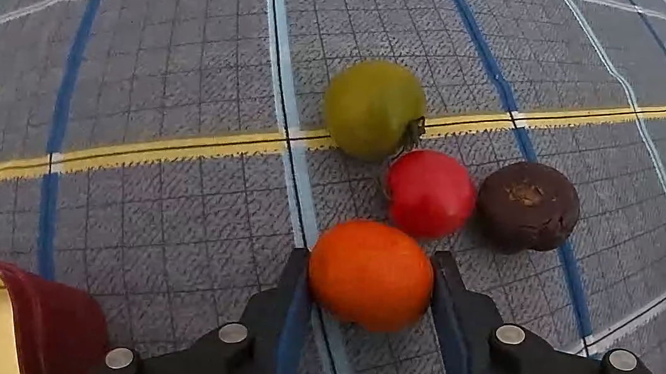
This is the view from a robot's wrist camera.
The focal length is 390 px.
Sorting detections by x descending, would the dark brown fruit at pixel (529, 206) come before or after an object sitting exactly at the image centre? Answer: before
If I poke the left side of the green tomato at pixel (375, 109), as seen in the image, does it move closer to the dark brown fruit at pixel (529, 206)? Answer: yes
